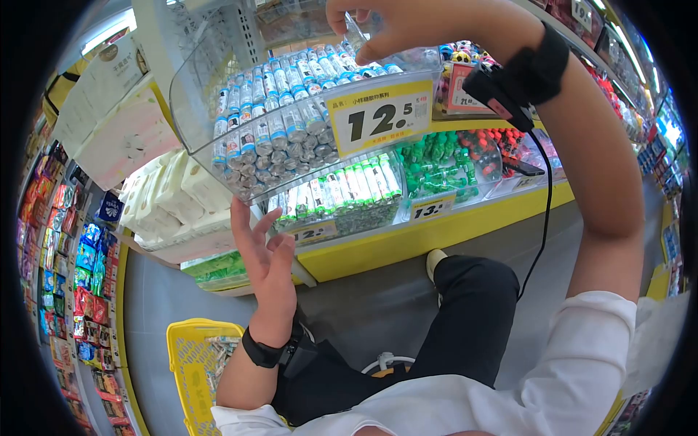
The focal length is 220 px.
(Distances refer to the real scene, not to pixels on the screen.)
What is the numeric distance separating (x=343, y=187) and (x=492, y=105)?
0.285 metres

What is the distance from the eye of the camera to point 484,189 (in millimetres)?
514

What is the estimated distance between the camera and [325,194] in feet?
1.323

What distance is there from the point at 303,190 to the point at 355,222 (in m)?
0.123

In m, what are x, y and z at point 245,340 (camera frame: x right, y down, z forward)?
(-0.146, 0.150, 0.237)

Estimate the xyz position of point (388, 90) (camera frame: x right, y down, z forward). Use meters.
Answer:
(0.026, -0.114, 0.160)

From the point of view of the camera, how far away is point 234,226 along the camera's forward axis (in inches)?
8.52

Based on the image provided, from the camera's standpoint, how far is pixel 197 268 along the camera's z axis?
0.520 metres

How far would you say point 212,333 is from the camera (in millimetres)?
558

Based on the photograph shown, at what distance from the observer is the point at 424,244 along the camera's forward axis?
79.4 centimetres

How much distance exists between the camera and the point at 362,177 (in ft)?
1.306

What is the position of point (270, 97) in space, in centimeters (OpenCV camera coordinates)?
(-9.4, -14.0, 20.0)

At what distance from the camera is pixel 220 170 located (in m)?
0.172

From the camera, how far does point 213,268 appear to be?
538 mm
